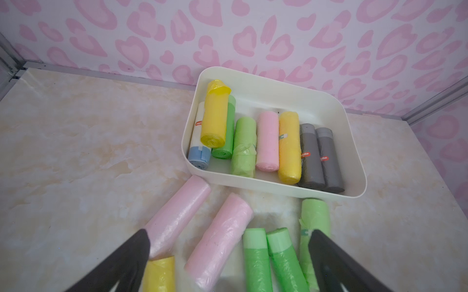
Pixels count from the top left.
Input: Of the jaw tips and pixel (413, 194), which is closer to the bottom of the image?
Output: The jaw tips.
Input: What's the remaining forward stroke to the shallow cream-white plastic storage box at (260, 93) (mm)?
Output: 383 millimeters.
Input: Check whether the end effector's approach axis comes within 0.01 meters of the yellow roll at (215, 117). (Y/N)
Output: N.
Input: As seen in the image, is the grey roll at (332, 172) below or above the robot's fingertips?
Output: Above.
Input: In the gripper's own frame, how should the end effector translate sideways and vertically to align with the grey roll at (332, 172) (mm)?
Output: Right 223 millimeters, down 119 millimeters.
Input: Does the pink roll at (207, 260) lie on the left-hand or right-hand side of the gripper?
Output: Left.
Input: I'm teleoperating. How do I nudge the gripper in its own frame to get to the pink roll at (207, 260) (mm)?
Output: Left 31 millimeters, down 159 millimeters, forward 78 millimeters.
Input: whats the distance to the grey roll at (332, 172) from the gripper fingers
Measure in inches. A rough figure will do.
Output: 13 inches.
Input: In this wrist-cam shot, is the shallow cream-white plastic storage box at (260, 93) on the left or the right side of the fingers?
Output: Right.
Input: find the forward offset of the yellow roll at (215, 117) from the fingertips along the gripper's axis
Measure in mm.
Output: 239 millimeters.
